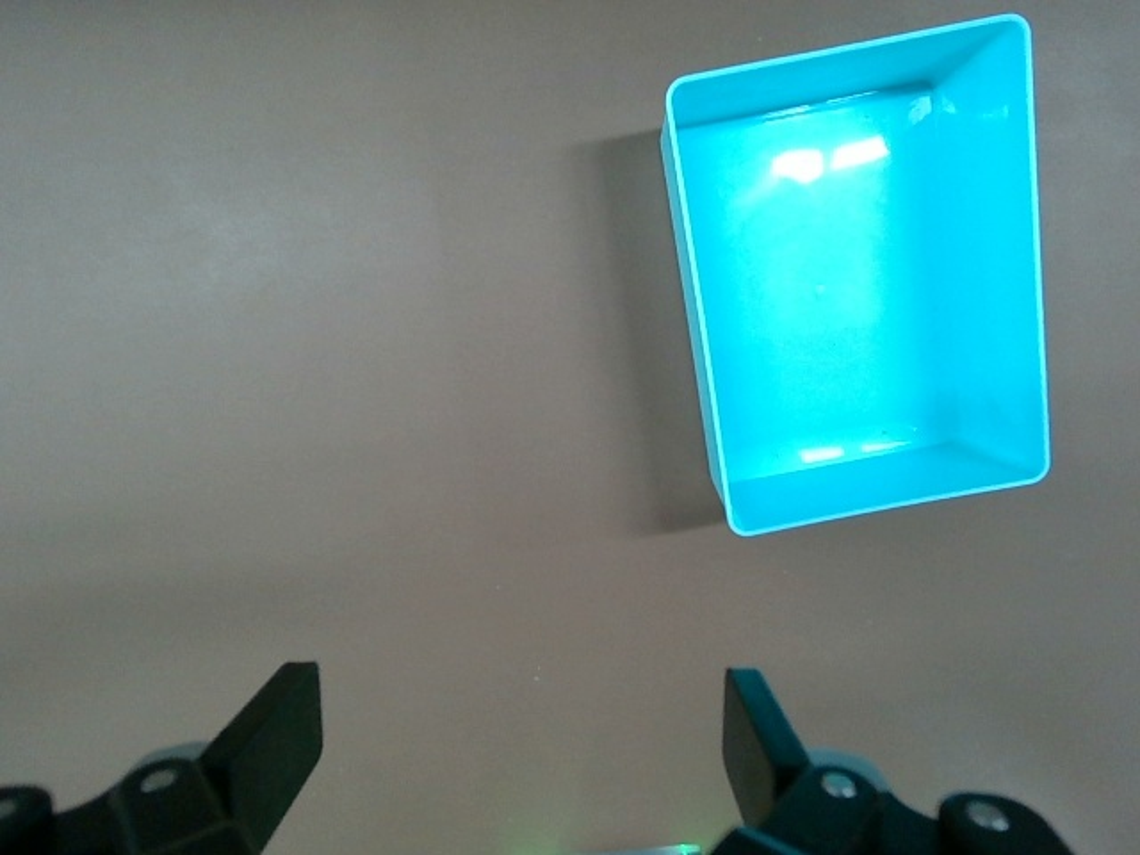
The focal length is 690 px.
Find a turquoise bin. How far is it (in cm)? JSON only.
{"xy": [852, 186], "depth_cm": 56.3}
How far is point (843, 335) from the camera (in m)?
0.588
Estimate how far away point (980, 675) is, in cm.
65.3
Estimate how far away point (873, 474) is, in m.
0.572
